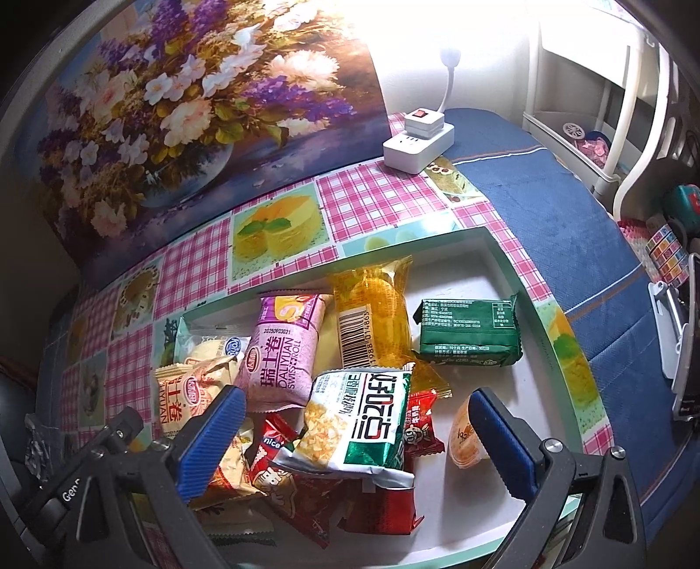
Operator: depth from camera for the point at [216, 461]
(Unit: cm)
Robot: 7.6
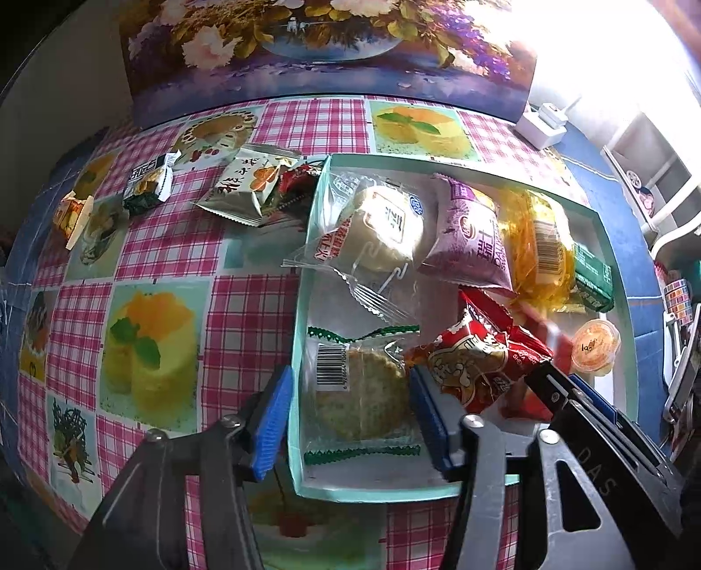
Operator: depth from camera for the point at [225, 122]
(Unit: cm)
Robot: 25.5
